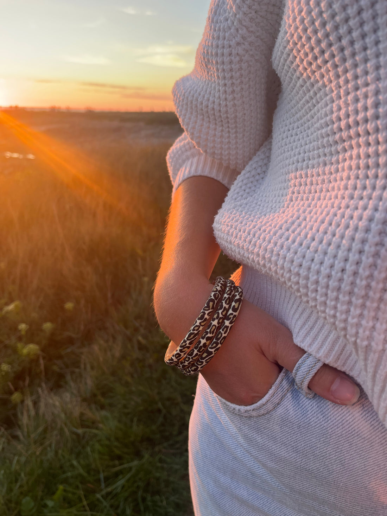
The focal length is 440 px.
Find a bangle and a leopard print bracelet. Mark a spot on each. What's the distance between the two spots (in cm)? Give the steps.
Bangle: pixel (219, 335), depth ≈ 29.1 cm
Leopard print bracelet: pixel (210, 328), depth ≈ 28.9 cm
Difference in the image plane ≈ 0.8 cm
Depth difference = 29.1 - 28.9 = 0.2 cm
Total distance = √(difference in the image plane² + depth difference²) = √(0.8² + 0.2²) = 0.8 cm
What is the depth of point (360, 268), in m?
0.225
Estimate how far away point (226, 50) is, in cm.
30.5
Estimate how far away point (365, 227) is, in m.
0.224
